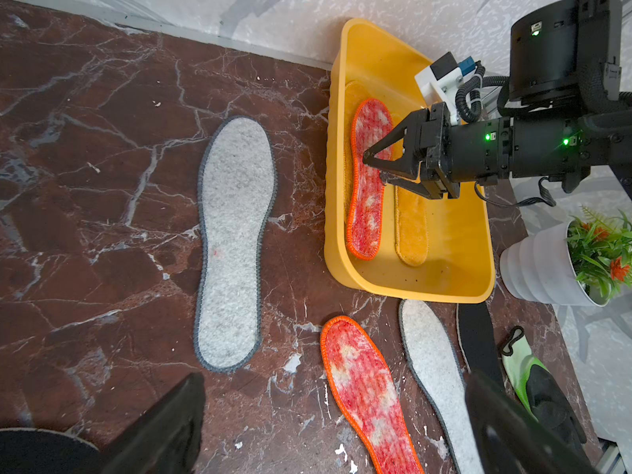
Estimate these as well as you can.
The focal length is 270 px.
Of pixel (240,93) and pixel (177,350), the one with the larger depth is pixel (240,93).
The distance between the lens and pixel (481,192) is 38.3 cm.
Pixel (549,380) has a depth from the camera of 43.2 cm.
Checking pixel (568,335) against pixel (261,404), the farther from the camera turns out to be pixel (568,335).
